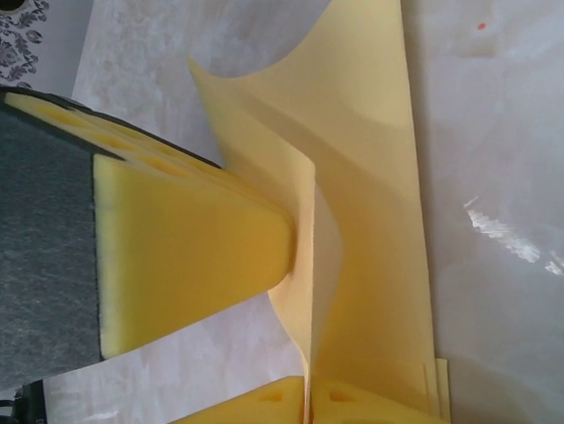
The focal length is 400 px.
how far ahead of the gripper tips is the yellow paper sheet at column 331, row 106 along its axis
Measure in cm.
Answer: 5.0 cm
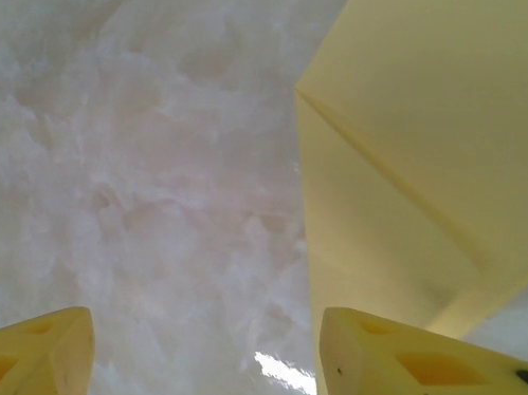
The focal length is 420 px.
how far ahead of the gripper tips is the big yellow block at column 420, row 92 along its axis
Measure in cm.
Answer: 6.6 cm
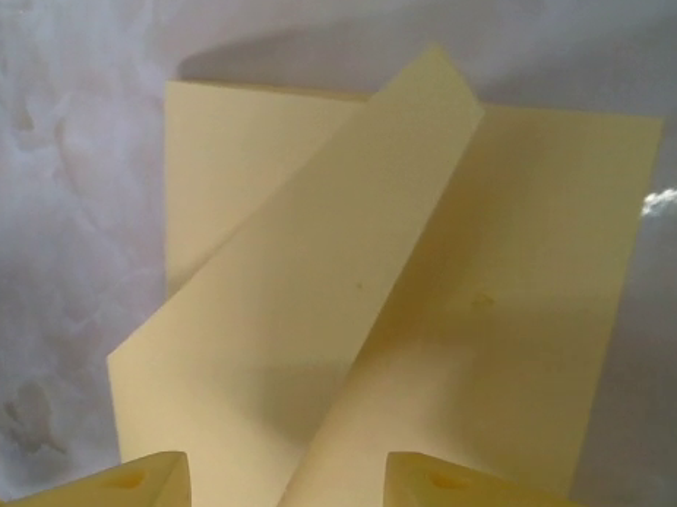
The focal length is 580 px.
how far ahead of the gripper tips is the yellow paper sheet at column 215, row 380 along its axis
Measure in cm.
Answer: 3.6 cm
